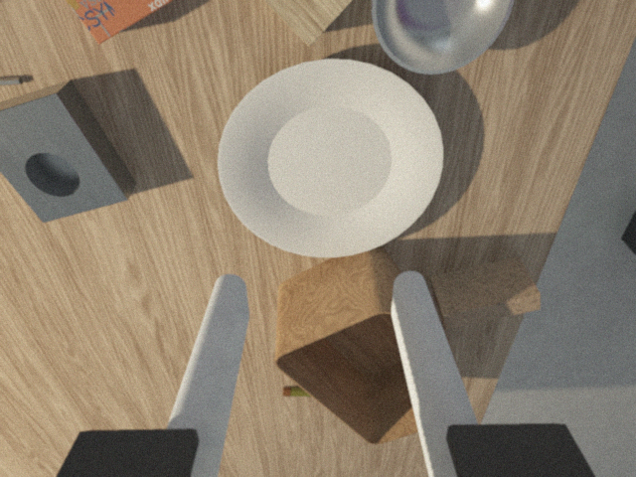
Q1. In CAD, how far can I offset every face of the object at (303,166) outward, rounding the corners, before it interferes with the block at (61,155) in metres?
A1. 0.08

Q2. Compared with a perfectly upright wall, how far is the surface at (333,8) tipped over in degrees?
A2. 90

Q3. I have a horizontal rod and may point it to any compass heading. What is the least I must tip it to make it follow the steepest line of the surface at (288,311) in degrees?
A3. 90

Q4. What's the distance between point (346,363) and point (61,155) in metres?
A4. 0.41

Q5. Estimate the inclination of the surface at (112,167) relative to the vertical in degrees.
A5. 1

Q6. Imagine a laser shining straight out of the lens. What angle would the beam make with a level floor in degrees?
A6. 51

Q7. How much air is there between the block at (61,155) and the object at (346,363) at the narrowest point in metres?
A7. 0.19

